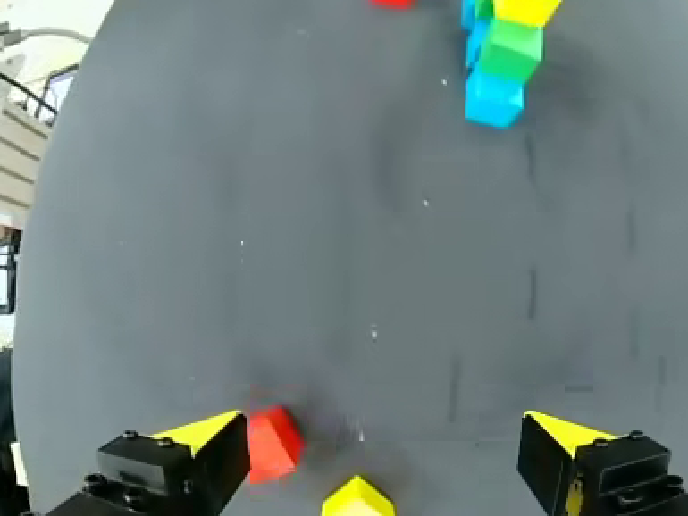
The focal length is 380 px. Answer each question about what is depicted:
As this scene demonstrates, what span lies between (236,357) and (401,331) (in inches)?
3.74

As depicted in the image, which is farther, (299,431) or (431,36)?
(431,36)

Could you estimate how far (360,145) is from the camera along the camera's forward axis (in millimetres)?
222

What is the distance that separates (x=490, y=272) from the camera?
205mm

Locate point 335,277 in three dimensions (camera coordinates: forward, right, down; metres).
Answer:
(0.210, -0.005, 0.011)

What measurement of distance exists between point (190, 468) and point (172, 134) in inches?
8.86

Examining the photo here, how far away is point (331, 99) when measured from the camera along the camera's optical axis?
228 millimetres

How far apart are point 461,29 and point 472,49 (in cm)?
3.6

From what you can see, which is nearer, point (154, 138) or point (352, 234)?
point (352, 234)

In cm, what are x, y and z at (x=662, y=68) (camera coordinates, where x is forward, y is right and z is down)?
(22.3, 28.2, -18.8)

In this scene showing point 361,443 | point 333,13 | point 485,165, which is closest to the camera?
point 361,443

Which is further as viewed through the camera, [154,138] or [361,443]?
[154,138]

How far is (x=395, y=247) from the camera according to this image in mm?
211

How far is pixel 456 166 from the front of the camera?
0.710 feet

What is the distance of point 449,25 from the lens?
0.235 metres

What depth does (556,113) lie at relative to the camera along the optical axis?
0.220 meters

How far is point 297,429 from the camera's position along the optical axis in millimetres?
197

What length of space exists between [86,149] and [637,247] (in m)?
0.412

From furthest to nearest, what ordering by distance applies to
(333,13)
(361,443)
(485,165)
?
(333,13), (485,165), (361,443)

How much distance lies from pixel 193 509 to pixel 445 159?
0.213 meters

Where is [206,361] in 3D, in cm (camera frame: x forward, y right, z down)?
(20.7, -8.2, 5.9)

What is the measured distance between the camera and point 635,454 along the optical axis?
51mm
